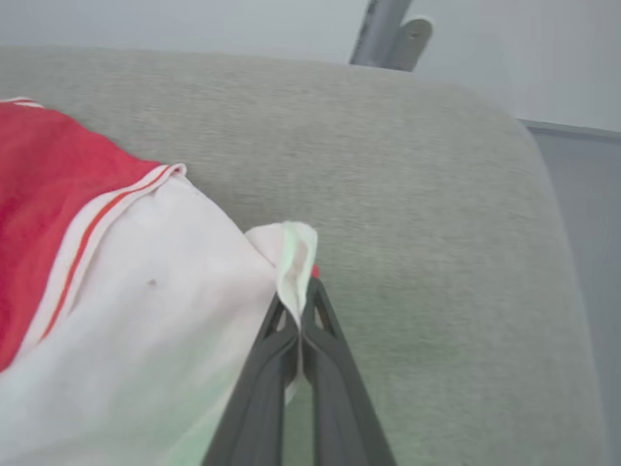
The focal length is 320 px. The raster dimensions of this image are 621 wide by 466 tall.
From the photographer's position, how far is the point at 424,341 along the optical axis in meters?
0.17

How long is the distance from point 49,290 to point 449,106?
0.28m

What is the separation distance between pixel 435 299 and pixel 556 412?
8.5cm

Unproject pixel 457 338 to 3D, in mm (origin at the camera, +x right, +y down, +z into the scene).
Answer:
(78, 56, 170)

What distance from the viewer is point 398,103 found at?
0.24m

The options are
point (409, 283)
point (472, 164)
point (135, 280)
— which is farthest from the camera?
point (472, 164)

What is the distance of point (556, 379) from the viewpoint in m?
0.17

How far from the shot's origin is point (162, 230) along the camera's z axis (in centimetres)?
16.4

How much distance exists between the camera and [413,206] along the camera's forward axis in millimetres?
199

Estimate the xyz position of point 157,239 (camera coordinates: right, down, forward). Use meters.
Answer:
(-0.079, 0.003, 0.161)

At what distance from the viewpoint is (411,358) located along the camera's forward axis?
0.531 ft

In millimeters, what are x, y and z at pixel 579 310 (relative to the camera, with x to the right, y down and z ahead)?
(158, 45, 190)

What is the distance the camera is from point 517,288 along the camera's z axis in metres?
0.19

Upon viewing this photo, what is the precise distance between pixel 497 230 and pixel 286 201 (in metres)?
0.13

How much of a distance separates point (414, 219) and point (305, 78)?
126 mm

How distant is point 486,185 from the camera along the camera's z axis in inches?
8.46

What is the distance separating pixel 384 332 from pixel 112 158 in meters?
0.19

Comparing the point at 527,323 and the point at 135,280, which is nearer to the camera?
the point at 135,280

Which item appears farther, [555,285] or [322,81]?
[322,81]

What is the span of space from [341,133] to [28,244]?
0.639ft

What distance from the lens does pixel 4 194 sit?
0.551ft

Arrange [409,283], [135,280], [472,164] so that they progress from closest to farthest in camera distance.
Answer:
[135,280]
[409,283]
[472,164]

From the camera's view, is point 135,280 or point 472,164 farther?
point 472,164
